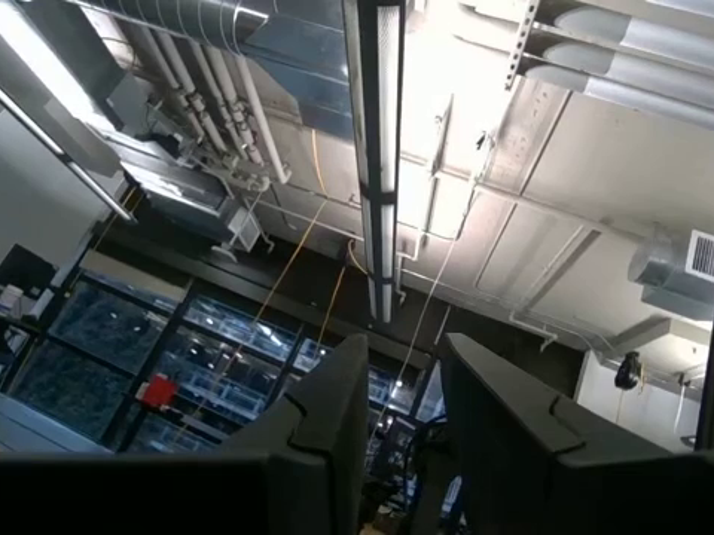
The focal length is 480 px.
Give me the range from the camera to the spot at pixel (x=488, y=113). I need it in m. 2.27 m
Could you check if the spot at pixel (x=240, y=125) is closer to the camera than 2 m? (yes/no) No
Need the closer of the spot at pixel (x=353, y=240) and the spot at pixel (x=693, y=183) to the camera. The spot at pixel (x=693, y=183)
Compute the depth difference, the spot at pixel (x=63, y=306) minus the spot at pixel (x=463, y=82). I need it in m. 1.98 m
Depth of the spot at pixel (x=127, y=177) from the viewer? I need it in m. 4.02 m
